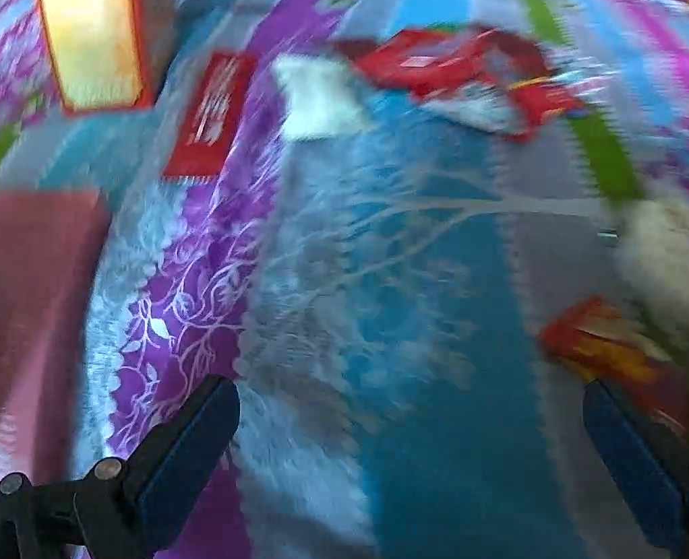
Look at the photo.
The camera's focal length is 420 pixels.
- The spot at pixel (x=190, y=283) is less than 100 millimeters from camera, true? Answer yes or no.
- No.
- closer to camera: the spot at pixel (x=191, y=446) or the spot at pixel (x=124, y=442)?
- The spot at pixel (x=191, y=446).
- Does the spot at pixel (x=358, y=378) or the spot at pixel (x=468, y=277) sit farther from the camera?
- The spot at pixel (x=468, y=277).
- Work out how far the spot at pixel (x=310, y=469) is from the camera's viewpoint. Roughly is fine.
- About 132 millimeters.
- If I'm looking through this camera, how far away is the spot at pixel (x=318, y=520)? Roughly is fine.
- About 122 millimeters.
